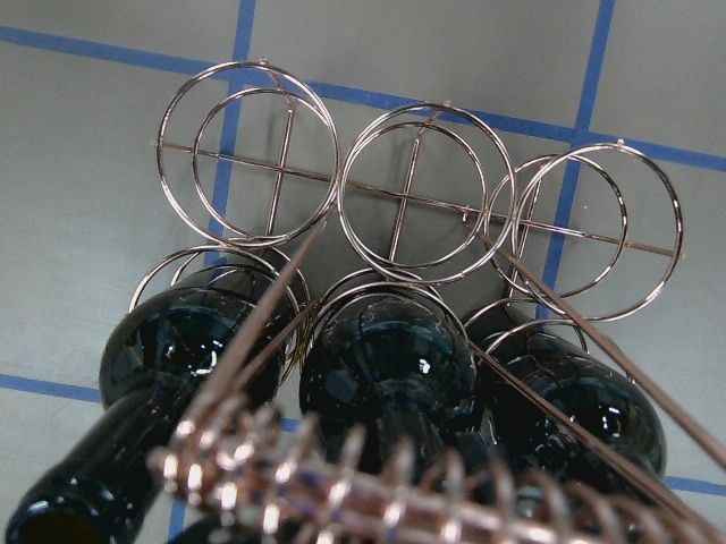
Along the approach axis only, how far from the fingertips to the bottle seen at 596,396? No need to be exact.
5 centimetres
how far to strafe and how far to raise or lower to aim at the bottle seen at 596,396
No need to be exact.
Right by 8 centimetres, then up by 1 centimetre
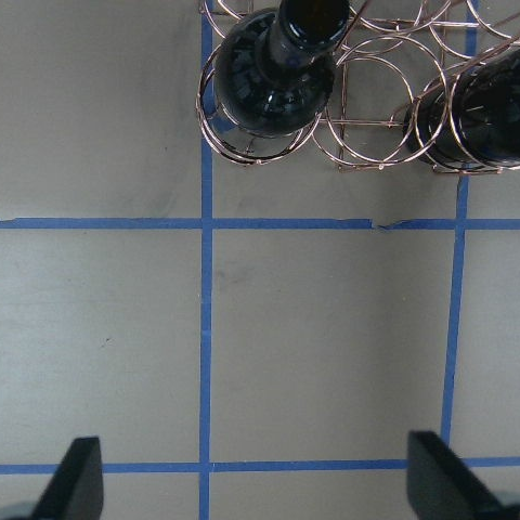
Along the approach axis only, how far from the fingertips to the bottle seen at 274,62? No need to be exact.
10 centimetres
how far to strafe and how far to raise or lower to aim at the bottle seen at 274,62
No need to be exact.
Right by 2 centimetres, then up by 15 centimetres
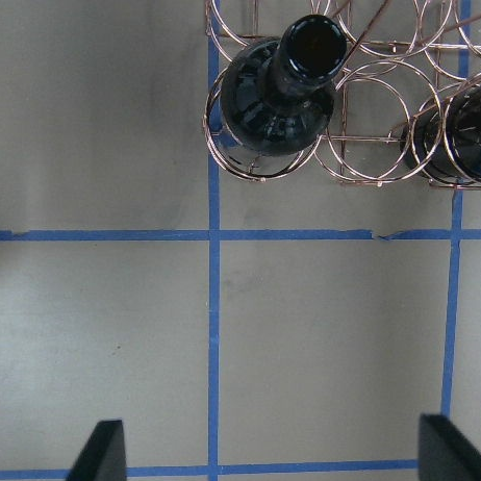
Along the approach axis only, how far from the fingertips to the bottle seen at 277,89? No need to be exact.
10 centimetres
how far to strafe and how far to raise or lower to aim at the bottle seen at 277,89
No need to be exact.
Right by 1 centimetre, then up by 13 centimetres
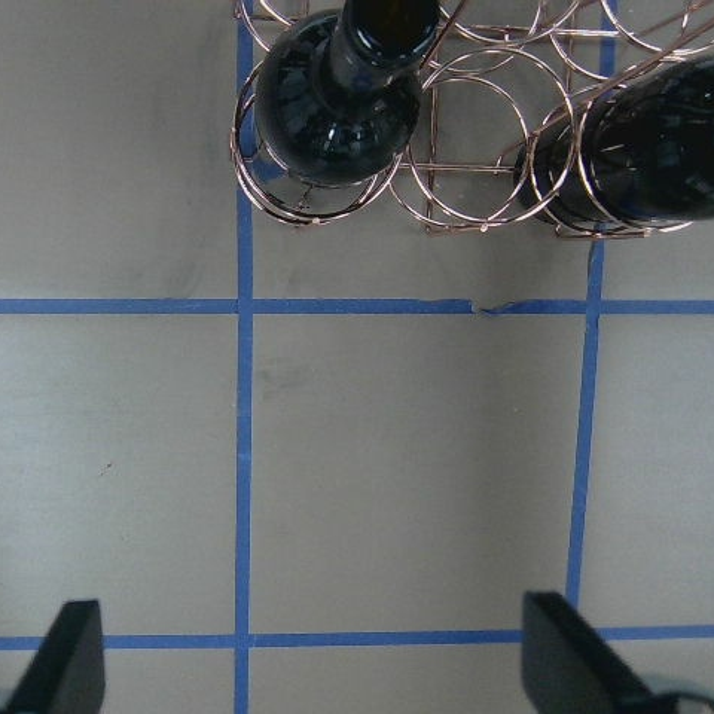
Along the approach axis only, how far from the fingertips to the bottle seen at 336,85? No need to be exact.
10 centimetres
how far to strafe and how far to raise or lower to aim at the bottle seen at 336,85
No need to be exact.
Right by 2 centimetres, then up by 15 centimetres
